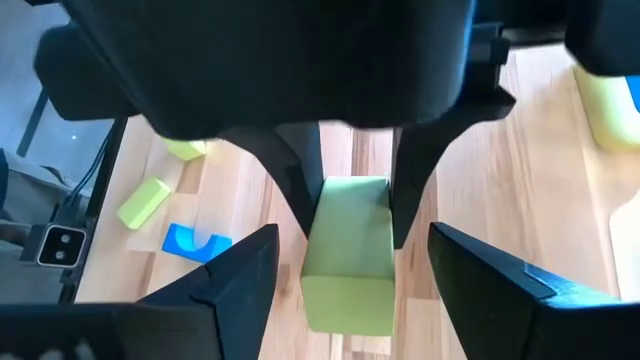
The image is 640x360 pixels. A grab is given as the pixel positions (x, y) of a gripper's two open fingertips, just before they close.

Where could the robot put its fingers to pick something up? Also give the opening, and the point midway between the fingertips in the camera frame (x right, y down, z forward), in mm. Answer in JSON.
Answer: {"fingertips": [[129, 186], [161, 221]], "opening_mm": 71, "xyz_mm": [-220, 28, 390]}

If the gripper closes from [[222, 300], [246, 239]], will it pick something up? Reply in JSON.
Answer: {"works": false, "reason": "misses"}

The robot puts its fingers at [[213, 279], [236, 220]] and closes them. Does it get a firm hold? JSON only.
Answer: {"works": true}

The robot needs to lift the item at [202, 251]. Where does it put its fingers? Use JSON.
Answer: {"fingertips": [[194, 270], [207, 234]]}

